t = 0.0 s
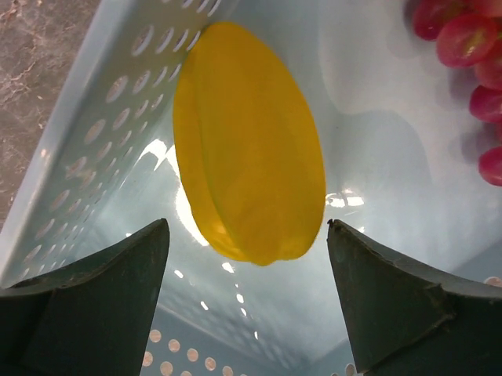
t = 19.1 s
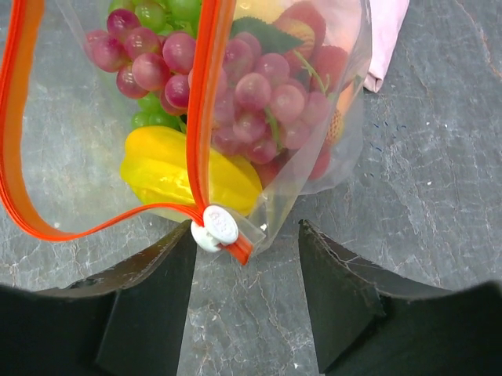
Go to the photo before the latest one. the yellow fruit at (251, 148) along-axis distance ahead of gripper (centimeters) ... 0.6
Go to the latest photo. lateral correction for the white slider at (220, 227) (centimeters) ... left: 1.0
